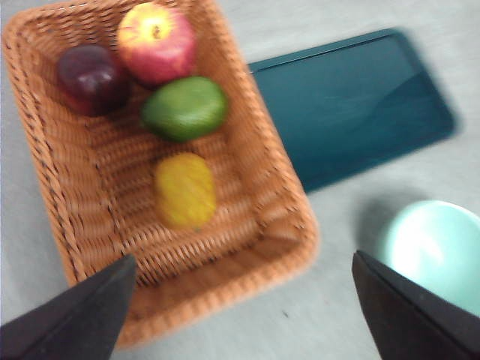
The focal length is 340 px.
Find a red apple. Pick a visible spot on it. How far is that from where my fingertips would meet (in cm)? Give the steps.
Where the fingertips would meet: at (248, 262), depth ≈ 12.3 cm
Red apple: at (155, 35), depth ≈ 29.6 cm
Ahead = object depth - fingertip depth = 29.6 - 12.3 = 17.3 cm
Right of the fingertips ≈ -7.9 cm
Down from the fingertips ≈ -15.5 cm
Straight-line distance = √(ahead² + right² + down²) = √(17.3² + (-7.9)² + (-15.5)²) = 24.5 cm
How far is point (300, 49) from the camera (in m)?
0.42
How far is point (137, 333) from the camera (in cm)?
24.7
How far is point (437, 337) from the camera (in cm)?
7.6
